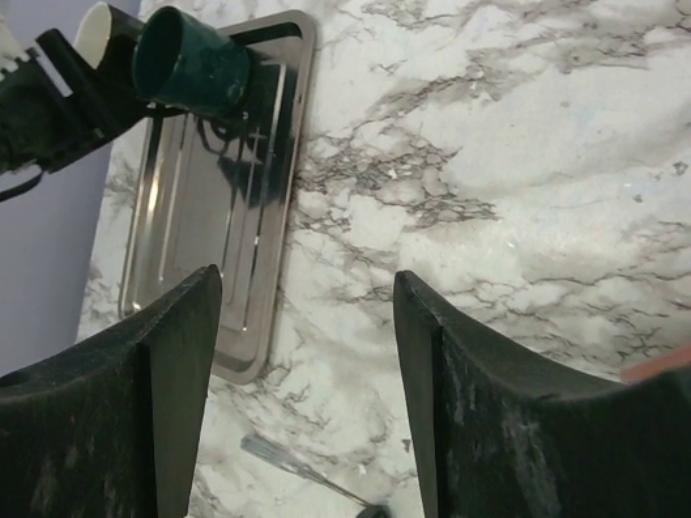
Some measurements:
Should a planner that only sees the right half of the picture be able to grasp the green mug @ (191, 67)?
No
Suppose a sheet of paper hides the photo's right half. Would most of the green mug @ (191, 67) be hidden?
No
